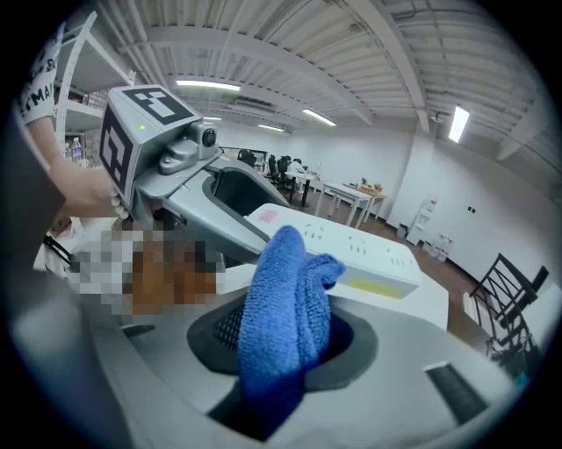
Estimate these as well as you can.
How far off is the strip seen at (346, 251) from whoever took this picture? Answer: 0.10 m
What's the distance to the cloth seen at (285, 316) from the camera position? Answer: 0.06 m
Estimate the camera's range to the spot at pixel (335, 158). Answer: 3.97 m
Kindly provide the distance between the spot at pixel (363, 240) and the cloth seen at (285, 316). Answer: 0.09 m
